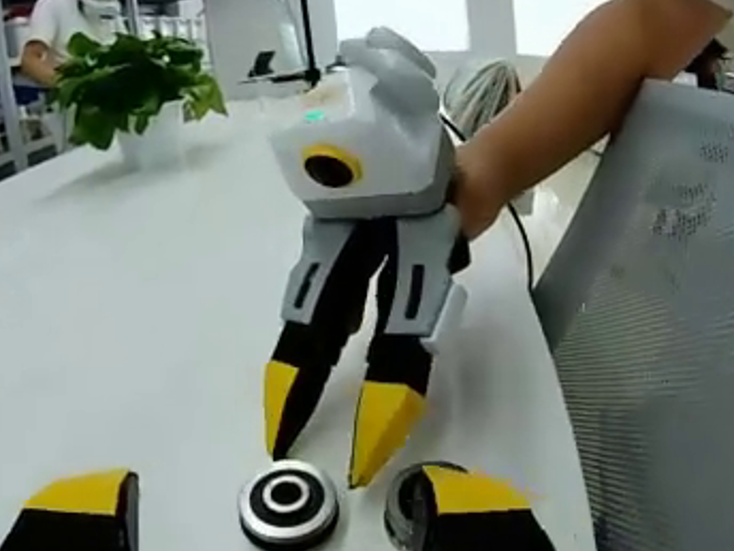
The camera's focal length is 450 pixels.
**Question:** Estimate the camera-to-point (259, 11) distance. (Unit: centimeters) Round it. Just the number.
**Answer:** 484

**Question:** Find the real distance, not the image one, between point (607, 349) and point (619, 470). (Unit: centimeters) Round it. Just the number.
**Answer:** 8

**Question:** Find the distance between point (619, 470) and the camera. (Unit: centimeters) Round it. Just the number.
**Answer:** 21

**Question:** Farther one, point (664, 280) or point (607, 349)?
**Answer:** point (607, 349)

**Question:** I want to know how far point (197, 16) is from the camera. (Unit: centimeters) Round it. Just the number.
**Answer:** 393

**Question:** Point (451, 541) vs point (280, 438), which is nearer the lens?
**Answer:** point (451, 541)

